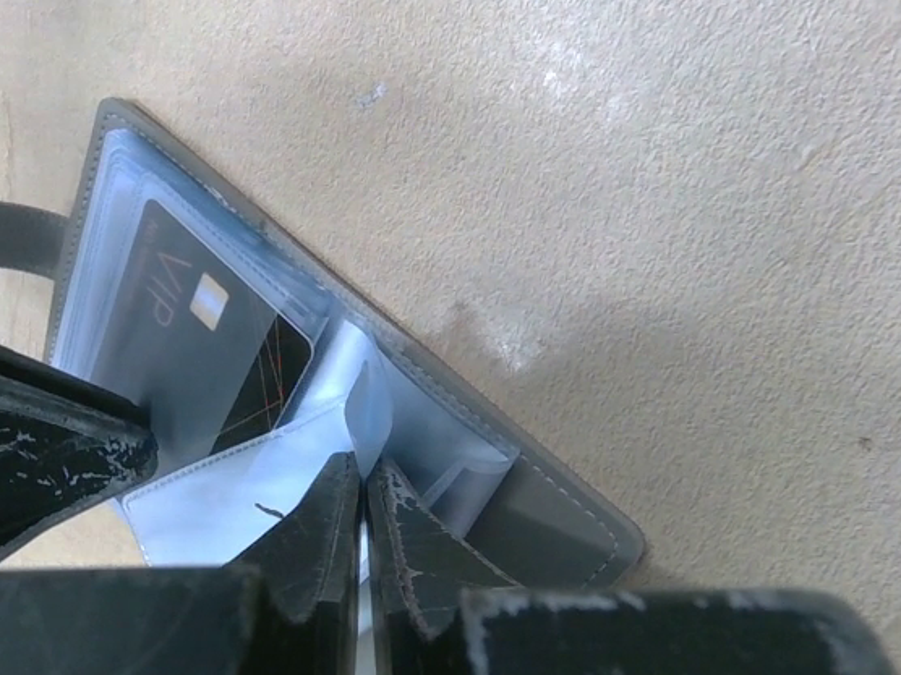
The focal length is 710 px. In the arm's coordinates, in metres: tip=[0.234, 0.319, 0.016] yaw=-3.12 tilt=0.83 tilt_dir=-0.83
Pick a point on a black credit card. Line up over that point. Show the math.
Black credit card: at (203, 358)
Spot straight below the gripper: (390, 464)
Gap right in the picture ≈ -0.048 m
Gap up in the picture ≈ 0.019 m
Picture right, in the arm's axes = (cos(yaw), sin(yaw)) = (cos(-3.12), sin(-3.12)) = (-1.000, -0.022)
Picture up, in the arm's axes = (-sin(yaw), cos(yaw)) = (0.022, -1.000)
Move = gap right * picture right + gap up * picture up = -0.048 * (-1.000, -0.022) + 0.019 * (0.022, -1.000) = (0.048, -0.018) m
New position = tip + move = (0.234, 0.319) + (0.048, -0.018) = (0.282, 0.301) m
Length of the move = sqrt(0.048^2 + (-0.018)^2) = 0.051 m
Lined up already (within 0.02 m)? 0.051 >= 0.02, so no
